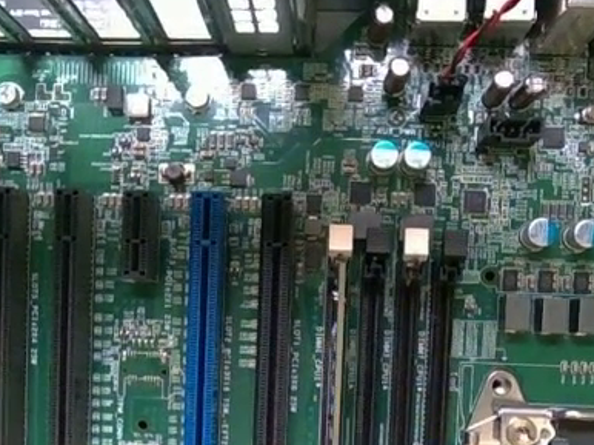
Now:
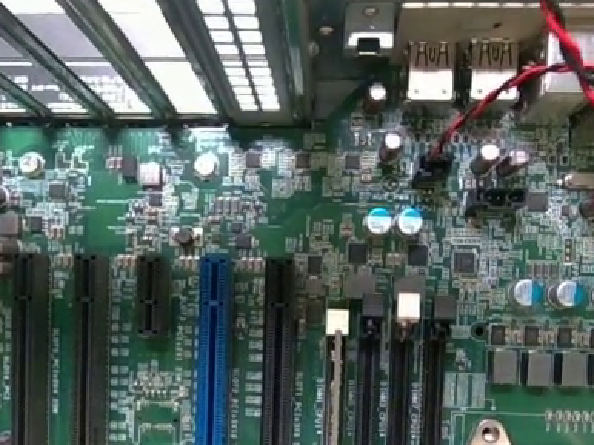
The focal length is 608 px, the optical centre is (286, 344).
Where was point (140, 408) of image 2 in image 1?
[126, 359]
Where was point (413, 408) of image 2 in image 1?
[419, 359]
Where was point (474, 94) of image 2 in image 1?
[488, 15]
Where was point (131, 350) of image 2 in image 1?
[116, 296]
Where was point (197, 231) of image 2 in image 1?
[189, 168]
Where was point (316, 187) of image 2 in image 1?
[316, 120]
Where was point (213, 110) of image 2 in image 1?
[207, 34]
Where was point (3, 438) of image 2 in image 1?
out of view
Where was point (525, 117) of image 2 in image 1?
[542, 45]
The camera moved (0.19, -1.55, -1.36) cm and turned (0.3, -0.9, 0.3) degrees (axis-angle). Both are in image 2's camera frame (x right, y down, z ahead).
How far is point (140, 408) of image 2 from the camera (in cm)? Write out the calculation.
Match in image 1: (126, 359)
Lens distortion: small
Without the rotation = (126, 359) rotated by (-0.3, 0.9, -0.3) degrees = (136, 363)
Parallax in y = 363 − 408 = -45 px
Pixels from centre = 363 − 344 = 19 px
Depth = (focal length × move down − pixels from centre × move ahead) ÷ parallax = (608 × (-1.55) − 19 × (-1.36)) ÷ (-45) = (-942.4 − (-25.84)) ÷ (-45) = -916.56 ÷ (-45) = 20.4 cm
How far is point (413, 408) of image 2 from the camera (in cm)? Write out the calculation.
Match in image 1: (419, 359)
Lens distortion: small
Without the rotation = (419, 359) rotated by (-0.3, 0.9, -0.3) degrees = (429, 362)
Parallax in y = 362 − 408 = -46 px
Pixels from centre = 362 − 344 = 18 px
Depth = (focal length × move down − pixels from centre × move ahead) ÷ parallax = (608 × (-1.55) − 18 × (-1.36)) ÷ (-46) = (-942.4 − (-24.48)) ÷ (-46) = -917.92 ÷ (-46) = 20.0 cm
